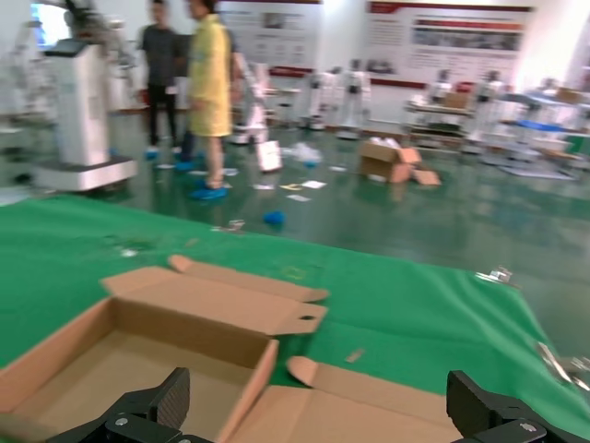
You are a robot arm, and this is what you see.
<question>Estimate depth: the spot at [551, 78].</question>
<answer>498.9 cm</answer>
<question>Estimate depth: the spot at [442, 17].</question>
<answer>526.3 cm</answer>
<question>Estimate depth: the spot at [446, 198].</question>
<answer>378.0 cm</answer>
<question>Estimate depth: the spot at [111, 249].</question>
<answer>72.9 cm</answer>
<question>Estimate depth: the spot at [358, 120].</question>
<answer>600.5 cm</answer>
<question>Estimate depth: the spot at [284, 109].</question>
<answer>627.8 cm</answer>
